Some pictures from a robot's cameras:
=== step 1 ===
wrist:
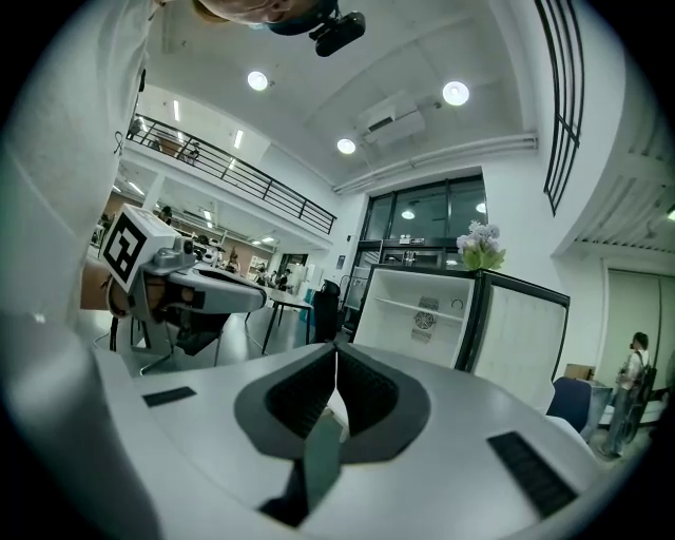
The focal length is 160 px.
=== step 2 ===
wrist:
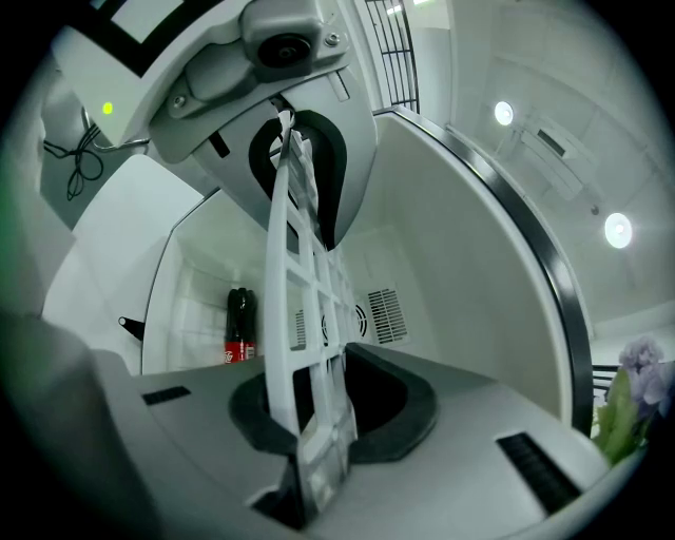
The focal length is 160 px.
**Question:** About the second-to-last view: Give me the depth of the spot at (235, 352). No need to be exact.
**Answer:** Around 1.6 m.

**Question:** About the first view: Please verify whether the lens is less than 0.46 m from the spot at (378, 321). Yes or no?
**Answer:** No

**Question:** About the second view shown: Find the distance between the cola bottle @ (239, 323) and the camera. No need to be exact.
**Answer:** I'd estimate 0.3 m.

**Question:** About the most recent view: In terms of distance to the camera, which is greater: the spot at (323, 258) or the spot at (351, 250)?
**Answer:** The spot at (351, 250) is the farther one.

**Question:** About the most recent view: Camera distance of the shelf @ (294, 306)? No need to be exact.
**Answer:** Estimated at 0.3 m.

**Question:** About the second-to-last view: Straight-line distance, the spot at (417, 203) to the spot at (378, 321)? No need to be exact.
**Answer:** About 4.3 m apart.

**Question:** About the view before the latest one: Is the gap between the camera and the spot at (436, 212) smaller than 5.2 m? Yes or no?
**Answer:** Yes

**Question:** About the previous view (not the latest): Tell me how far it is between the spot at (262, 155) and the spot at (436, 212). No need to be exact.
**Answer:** 5.1 m or so.

